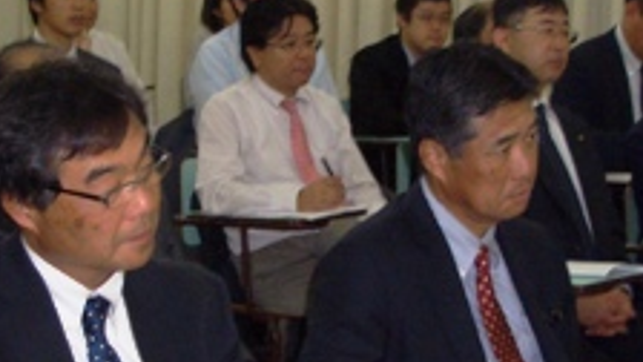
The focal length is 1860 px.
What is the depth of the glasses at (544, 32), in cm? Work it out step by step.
Opposite edges: (510, 33), (572, 33)
True size ≈ 14.5 cm
Size in the image = 572 − 510 = 62 px
Distance = focal length × true size ÷ size in the image = 1860 × 14.5 ÷ 62 = 435.0 cm
